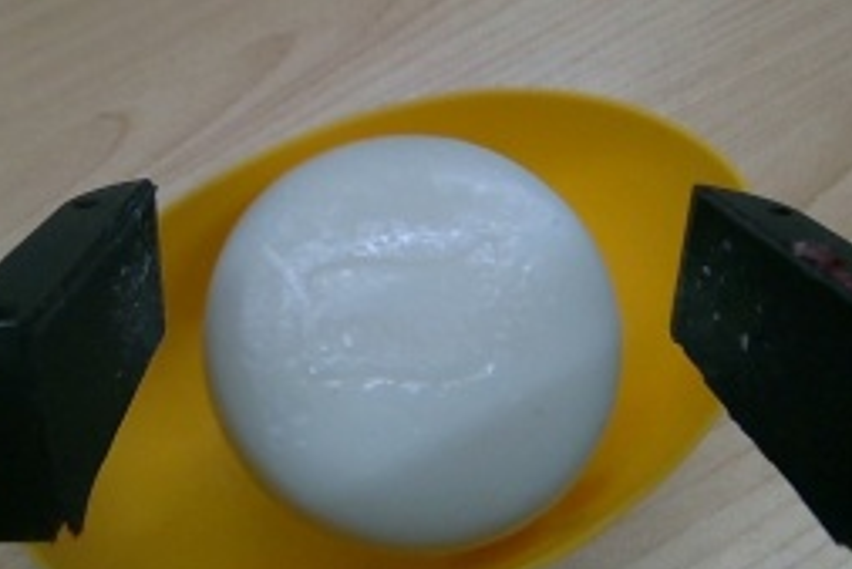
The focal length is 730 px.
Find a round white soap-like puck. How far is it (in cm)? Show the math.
Pixel: (412, 328)
Edges: (412, 136), (412, 543)
Span in the image = 543 − 136 = 407 px
True span ≈ 5.6 cm
Distance from the camera = focal length × true span / span in the image = 730 × 5.6 / 407 = 10.0 cm
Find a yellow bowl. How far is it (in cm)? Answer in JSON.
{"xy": [186, 530], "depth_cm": 11.8}
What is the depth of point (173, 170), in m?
0.188
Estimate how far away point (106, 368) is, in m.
0.081
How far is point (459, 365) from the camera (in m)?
0.102
